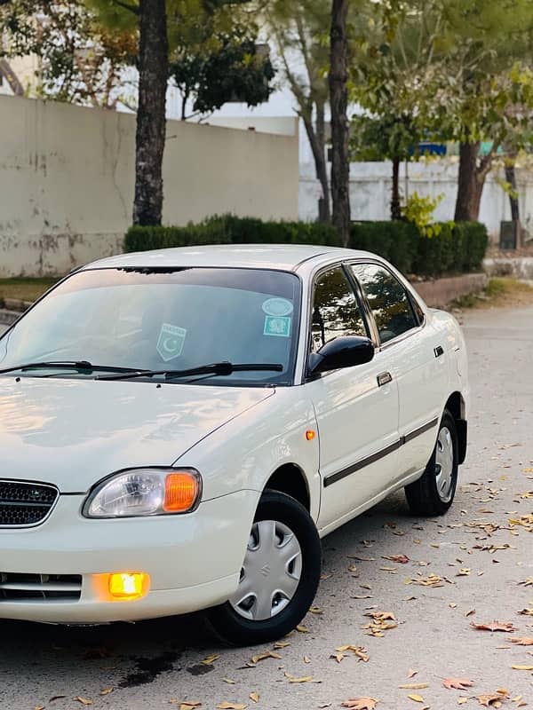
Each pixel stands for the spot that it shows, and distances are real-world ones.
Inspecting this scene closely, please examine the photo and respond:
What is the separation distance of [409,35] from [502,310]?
523 cm

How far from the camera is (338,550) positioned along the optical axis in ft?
22.6

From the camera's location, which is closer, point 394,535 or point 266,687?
point 266,687

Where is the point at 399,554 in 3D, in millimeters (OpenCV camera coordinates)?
(708, 1063, 6832)

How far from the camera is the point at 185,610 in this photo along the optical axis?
16.0ft

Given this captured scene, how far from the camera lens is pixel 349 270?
684 cm

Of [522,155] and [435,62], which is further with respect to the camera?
[522,155]

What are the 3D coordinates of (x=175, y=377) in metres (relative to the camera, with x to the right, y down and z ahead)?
(-0.40, 0.10, 5.68)

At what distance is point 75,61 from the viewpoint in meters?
31.1

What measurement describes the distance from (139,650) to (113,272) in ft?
6.95

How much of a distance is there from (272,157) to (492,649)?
22.6 meters

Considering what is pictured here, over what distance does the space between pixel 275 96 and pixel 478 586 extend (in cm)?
4578

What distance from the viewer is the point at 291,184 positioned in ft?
92.4

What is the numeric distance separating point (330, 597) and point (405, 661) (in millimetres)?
938

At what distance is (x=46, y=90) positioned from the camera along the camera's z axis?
114 ft

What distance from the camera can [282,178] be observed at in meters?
27.7

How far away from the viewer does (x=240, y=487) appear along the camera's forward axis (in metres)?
4.99

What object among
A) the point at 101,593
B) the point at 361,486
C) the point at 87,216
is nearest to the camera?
the point at 101,593

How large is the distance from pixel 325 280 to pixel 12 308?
10.7m

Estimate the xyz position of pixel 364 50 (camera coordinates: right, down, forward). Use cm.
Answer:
(158, -490, 2056)

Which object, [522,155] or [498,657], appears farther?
[522,155]

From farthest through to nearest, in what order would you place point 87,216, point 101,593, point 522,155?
1. point 522,155
2. point 87,216
3. point 101,593

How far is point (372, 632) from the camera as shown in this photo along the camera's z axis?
5492 millimetres
